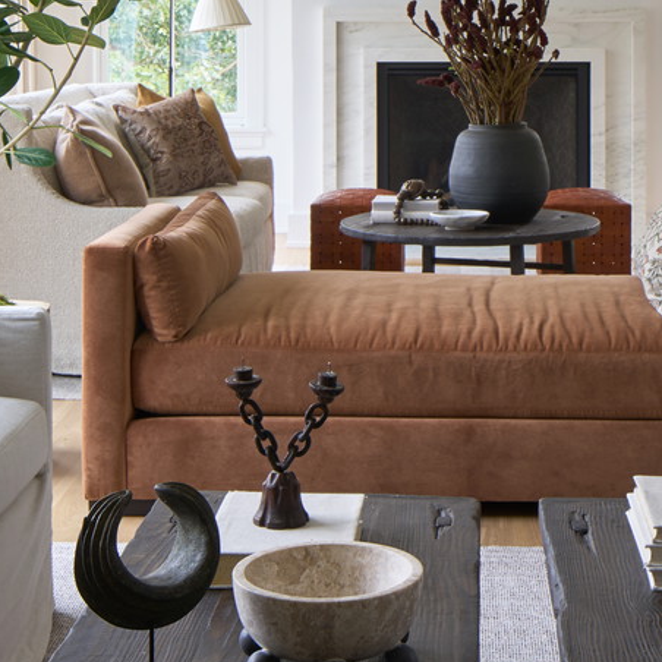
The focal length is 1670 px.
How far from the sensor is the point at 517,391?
3803mm

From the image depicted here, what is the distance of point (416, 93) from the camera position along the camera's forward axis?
865 centimetres

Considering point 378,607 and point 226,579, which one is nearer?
point 378,607

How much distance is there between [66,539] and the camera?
12.9ft

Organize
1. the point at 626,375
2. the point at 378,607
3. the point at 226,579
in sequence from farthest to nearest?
the point at 626,375 → the point at 226,579 → the point at 378,607

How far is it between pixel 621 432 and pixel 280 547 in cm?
174

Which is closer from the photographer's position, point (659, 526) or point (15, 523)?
point (659, 526)

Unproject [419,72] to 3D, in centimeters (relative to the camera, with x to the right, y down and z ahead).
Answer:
(46, -133, 859)

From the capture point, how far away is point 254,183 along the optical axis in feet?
23.1

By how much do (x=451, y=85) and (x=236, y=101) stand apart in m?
4.76

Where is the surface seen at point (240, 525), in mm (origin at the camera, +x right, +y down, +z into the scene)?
(-127, 277, 2412)

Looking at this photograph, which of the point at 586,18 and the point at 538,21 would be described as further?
the point at 586,18

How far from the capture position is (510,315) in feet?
12.9

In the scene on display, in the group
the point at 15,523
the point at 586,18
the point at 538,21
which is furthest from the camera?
the point at 586,18

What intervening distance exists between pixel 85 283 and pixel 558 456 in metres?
1.14

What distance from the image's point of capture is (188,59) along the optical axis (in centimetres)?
949

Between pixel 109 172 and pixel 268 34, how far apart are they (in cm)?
370

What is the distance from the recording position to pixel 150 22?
30.9ft

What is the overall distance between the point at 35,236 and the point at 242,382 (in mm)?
3498

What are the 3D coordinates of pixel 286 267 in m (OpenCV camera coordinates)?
(-0.21, -0.30, 7.98)

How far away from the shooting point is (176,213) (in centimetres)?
435

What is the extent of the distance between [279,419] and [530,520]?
0.65m

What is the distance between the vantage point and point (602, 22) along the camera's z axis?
8480 mm
